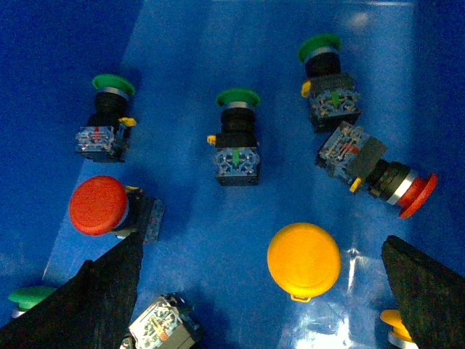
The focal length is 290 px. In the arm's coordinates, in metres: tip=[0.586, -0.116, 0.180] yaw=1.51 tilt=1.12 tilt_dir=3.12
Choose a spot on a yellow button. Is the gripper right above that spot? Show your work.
Yellow button: pixel (304, 259)
Spot straight below the gripper: (251, 307)
Error right in the image ≈ 0.025 m
Error up in the image ≈ 0.009 m
Image right, in the arm's axes = (cos(yaw), sin(yaw)) = (cos(1.51), sin(1.51)) = (0.061, 0.998)
Image up, in the arm's axes = (-sin(yaw), cos(yaw)) = (-0.998, 0.061)
Move = error right × image right + error up × image up = 0.025 × (0.061, 0.998) + 0.009 × (-0.998, 0.061) = (-0.007, 0.025) m
Goal = tip + move = (0.586, -0.116) + (-0.007, 0.025) = (0.579, -0.091) m
Length of the move = √((-0.007)² + 0.025²) = 0.026 m
Lined up (within 0.02 m)? 0.026 ≥ 0.02, so no
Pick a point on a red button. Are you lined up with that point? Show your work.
Red button: pixel (97, 205)
Spot straight below the gripper: (251, 307)
Error right in the image ≈ -0.092 m
Error up in the image ≈ 0.044 m
Image right, in the arm's axes = (cos(yaw), sin(yaw)) = (cos(1.51), sin(1.51)) = (0.061, 0.998)
Image up, in the arm's axes = (-sin(yaw), cos(yaw)) = (-0.998, 0.061)
Move = error right × image right + error up × image up = -0.092 × (0.061, 0.998) + 0.044 × (-0.998, 0.061) = (-0.050, -0.089) m
Goal = tip + move = (0.586, -0.116) + (-0.050, -0.089) = (0.536, -0.205) m
Length of the move = √((-0.050)² + (-0.089)²) = 0.102 m
Lined up (within 0.02 m)? 0.102 ≥ 0.02, so no
